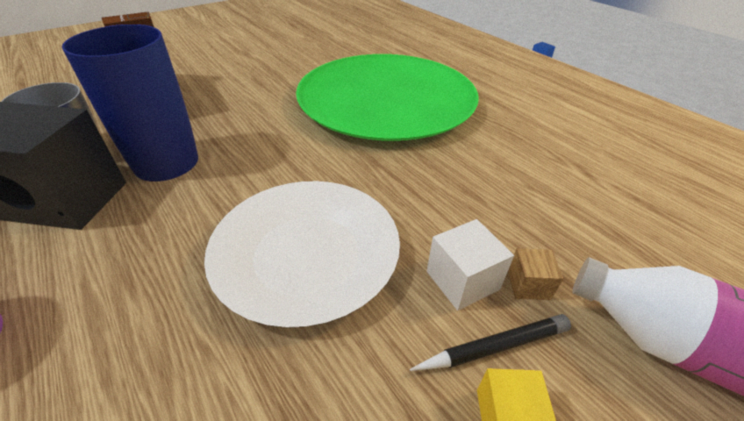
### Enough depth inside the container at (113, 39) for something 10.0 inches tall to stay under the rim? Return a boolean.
False

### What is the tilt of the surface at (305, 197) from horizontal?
About 26 degrees

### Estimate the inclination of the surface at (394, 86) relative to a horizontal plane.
About 0 degrees

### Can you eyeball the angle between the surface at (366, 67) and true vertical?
About 67 degrees

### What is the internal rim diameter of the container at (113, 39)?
About 3.0 inches

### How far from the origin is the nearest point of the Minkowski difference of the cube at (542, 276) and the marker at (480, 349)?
About 0.7 inches

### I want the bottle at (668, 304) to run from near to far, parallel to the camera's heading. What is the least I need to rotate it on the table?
About 59 degrees

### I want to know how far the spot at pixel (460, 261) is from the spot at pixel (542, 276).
About 2.6 inches

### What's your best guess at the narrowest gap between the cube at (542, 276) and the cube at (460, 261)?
About 0.4 inches

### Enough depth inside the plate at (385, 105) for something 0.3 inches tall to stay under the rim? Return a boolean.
True

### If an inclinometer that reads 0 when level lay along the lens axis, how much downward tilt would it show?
About 43 degrees

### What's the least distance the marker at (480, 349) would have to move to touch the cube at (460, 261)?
About 1.2 inches

